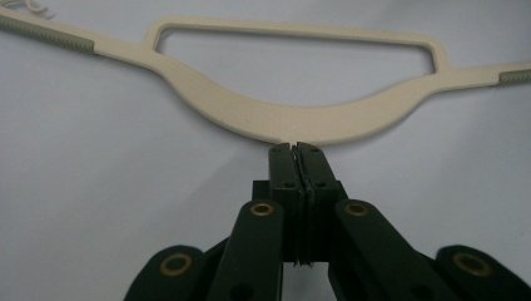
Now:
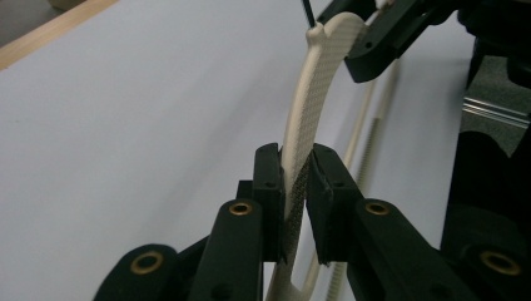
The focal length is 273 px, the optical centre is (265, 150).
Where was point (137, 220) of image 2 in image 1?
[155, 27]
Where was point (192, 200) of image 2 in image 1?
[236, 20]
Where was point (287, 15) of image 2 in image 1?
out of view
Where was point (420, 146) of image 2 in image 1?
out of view
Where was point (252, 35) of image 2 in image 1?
out of view
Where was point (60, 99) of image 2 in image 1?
out of view
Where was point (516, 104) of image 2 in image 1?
out of view
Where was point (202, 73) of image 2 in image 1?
out of view
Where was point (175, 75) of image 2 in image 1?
out of view
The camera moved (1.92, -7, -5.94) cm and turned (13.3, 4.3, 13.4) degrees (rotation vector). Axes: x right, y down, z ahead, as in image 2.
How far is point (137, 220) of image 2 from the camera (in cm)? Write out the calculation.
Match in image 1: (155, 27)
Lens distortion: small
Corrected for the turn = (155, 27) rotated by (-13.3, -4.3, -13.4) degrees = (120, 123)
Shift in y = 123 - 220 = -97 px
Pixels from centre = 123 - 150 = -27 px
Depth = (focal length * move down - pixels from centre * move ahead) / shift = (273 * (-7) - (-27) * (-5.94)) / (-97) = (-1911 - 160.38) / (-97) = -2071.38 / (-97) = 21.4 cm
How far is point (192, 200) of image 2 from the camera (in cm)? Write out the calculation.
Match in image 1: (236, 20)
Lens distortion: small
Corrected for the turn = (236, 20) rotated by (-13.3, -4.3, -13.4) degrees = (197, 101)
Shift in y = 101 - 200 = -99 px
Pixels from centre = 101 - 150 = -49 px
Depth = (focal length * move down - pixels from centre * move ahead) / shift = (273 * (-7) - (-49) * (-5.94)) / (-99) = (-1911 - 291.06) / (-99) = -2202.06 / (-99) = 22.2 cm
